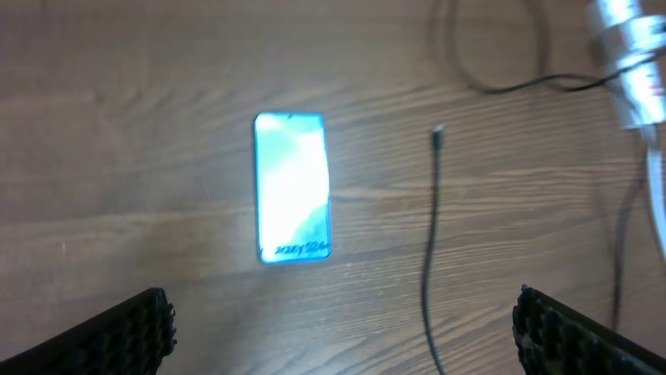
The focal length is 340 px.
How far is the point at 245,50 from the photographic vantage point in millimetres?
371

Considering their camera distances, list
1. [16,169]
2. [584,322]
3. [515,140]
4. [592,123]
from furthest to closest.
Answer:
[592,123] → [515,140] → [16,169] → [584,322]

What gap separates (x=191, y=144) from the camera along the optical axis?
0.34 metres

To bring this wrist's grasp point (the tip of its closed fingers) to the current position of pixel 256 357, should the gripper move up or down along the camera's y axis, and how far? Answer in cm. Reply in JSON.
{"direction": "down", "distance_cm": 13.6}

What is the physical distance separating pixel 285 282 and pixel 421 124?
24.7 centimetres

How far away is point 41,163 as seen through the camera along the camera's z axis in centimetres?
30.8

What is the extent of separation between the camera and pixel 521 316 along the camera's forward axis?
0.09 m

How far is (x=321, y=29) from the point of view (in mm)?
399

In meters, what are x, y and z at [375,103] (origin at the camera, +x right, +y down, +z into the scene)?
(0.049, -0.101, 0.404)

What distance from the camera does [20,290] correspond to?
0.29 metres

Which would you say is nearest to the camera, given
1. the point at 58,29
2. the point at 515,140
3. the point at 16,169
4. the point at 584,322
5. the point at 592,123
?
the point at 584,322

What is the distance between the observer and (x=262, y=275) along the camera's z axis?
1.139 feet

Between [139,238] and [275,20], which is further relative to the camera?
[275,20]

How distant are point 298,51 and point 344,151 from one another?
0.13m

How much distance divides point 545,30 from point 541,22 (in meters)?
0.01

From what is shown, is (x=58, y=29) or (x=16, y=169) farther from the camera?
(x=58, y=29)

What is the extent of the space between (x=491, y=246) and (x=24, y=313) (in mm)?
487

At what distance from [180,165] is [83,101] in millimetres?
107

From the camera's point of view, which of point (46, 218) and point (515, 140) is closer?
point (46, 218)

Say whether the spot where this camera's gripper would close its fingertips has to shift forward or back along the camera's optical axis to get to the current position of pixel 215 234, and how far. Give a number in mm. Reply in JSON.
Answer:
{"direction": "forward", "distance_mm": 245}

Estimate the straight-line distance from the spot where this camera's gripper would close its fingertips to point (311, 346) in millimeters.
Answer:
289

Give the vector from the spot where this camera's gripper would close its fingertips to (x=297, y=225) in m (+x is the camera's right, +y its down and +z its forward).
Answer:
(-0.038, 0.005, 0.259)

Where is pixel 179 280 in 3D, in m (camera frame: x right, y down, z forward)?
(-0.150, 0.090, 0.327)

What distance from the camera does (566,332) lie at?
0.245 ft

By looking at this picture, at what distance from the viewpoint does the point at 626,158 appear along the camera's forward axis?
50.4 cm

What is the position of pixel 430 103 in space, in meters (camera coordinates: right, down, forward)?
(0.121, -0.106, 0.425)

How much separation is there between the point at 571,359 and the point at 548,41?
1.825ft
